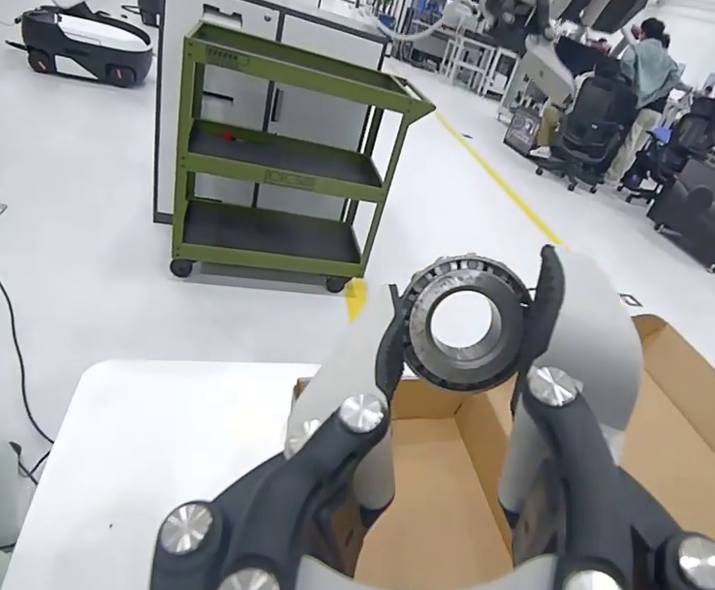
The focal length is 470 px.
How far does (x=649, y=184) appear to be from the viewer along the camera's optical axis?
3792mm

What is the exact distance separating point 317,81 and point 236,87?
17.62 inches

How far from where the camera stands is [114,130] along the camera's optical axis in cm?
254.2

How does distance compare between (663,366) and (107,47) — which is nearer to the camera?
(663,366)

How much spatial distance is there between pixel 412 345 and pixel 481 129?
4614 mm

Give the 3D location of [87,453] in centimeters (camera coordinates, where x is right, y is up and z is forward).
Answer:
(-25.4, -15.0, 48.0)

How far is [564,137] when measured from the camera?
3458 mm

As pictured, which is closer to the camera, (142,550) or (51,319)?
(142,550)

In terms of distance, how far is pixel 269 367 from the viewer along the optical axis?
601 mm

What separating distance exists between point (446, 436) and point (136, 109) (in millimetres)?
2936

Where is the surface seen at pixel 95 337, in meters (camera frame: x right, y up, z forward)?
(-0.725, -0.117, 1.413)

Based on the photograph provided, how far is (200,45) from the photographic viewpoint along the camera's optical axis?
1.250 metres

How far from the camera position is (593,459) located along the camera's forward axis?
0.069 metres

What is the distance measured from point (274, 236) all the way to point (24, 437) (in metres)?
0.915

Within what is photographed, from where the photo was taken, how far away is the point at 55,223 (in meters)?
1.801

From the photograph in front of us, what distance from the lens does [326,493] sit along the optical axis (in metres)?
0.080

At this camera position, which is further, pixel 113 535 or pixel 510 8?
pixel 113 535
